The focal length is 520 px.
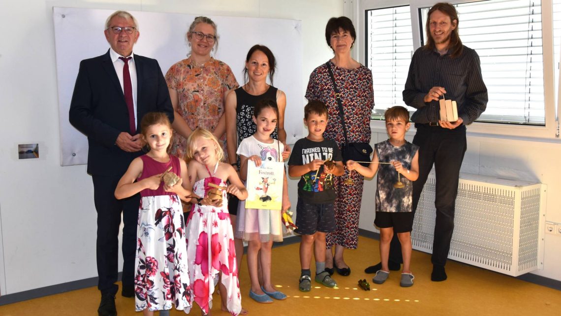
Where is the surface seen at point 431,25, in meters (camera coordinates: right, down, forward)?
(1.08, -0.95, 3.73)

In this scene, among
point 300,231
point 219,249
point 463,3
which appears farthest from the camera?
point 463,3

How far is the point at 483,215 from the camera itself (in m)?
3.90

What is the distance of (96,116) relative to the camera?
3238mm

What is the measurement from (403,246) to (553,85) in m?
1.58

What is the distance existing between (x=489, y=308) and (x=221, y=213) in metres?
1.85

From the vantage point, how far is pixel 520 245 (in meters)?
3.73

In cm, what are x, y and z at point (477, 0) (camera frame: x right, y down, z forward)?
(154, -124, 410)

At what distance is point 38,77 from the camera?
11.5 ft

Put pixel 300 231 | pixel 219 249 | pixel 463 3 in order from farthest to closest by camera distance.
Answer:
1. pixel 463 3
2. pixel 300 231
3. pixel 219 249

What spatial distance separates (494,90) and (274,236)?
2216 millimetres

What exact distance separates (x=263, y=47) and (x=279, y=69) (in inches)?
45.4

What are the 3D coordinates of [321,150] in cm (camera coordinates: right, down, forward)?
(27, -5, 348)

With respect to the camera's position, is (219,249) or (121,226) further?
(121,226)

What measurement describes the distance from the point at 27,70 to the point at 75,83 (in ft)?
1.24

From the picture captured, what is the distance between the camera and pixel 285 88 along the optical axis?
4695mm

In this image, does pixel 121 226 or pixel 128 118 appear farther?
pixel 121 226

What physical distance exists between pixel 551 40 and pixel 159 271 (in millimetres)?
3069

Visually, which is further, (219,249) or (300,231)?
(300,231)

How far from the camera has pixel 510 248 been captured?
375 cm

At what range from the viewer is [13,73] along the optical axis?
11.1ft

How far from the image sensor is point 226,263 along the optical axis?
3.01m

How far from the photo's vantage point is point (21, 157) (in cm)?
348
